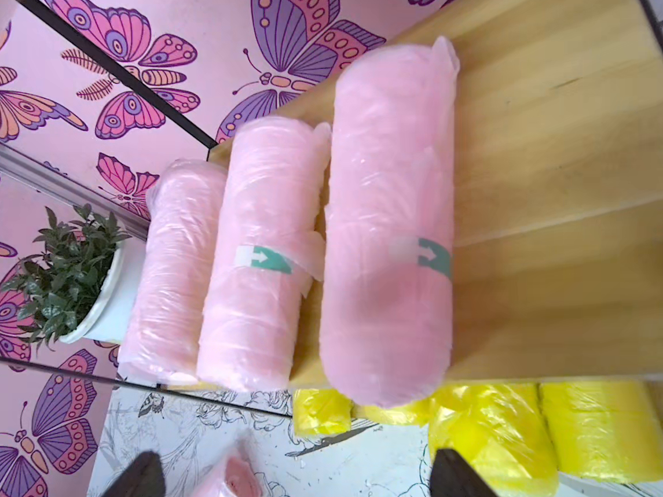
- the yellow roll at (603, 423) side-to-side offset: 16.6 centimeters to the right.
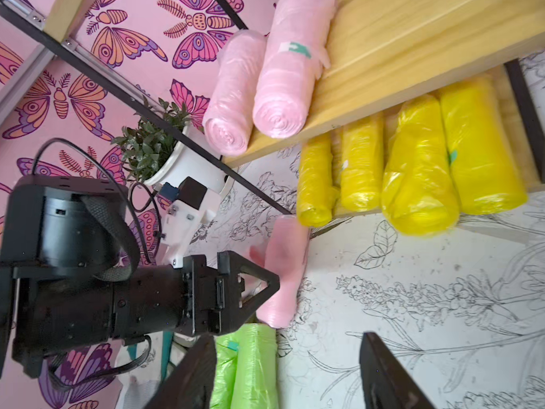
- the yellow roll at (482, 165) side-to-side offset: 18.1 centimeters to the right.
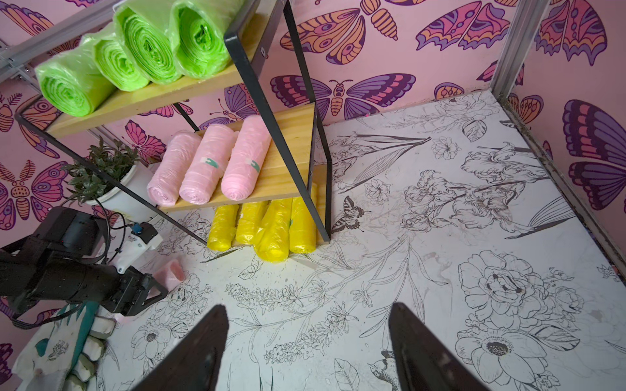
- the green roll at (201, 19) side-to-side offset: 8.7 centimeters to the left.
